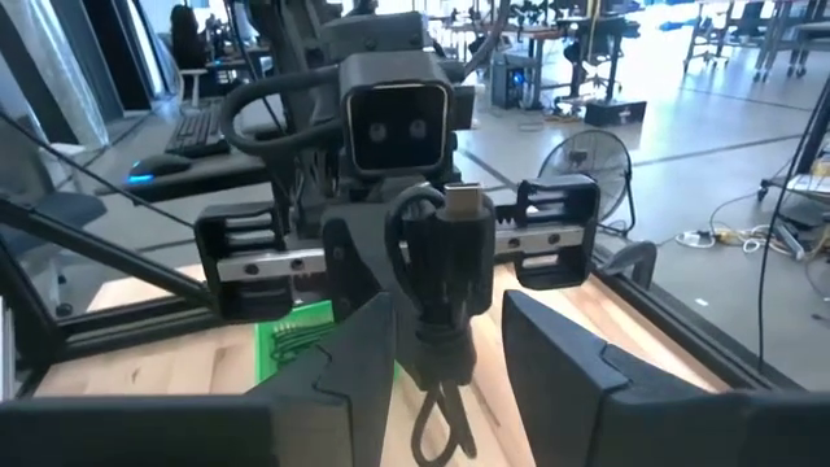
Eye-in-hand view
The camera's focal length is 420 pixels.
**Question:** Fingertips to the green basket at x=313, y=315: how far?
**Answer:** Approximately 41.0cm

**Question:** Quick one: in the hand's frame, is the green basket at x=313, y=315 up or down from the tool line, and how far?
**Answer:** 20.5cm down

